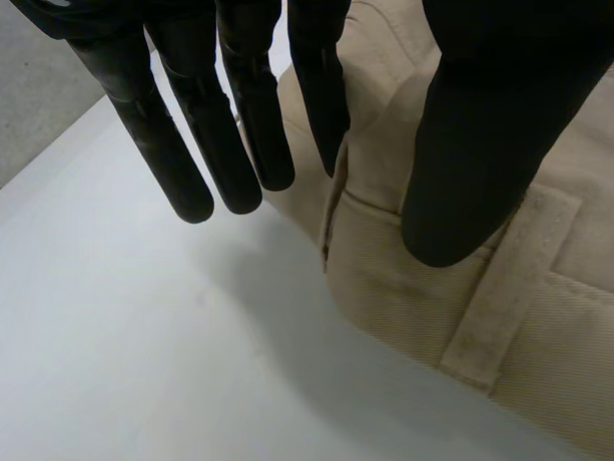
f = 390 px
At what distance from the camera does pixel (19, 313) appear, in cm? Somewhere near 37.3 cm.
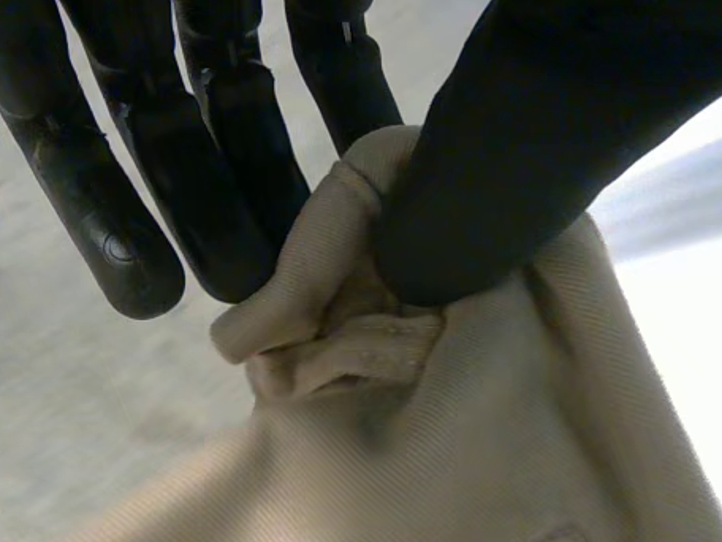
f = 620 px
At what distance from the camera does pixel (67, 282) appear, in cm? Somewhere near 59.3 cm.
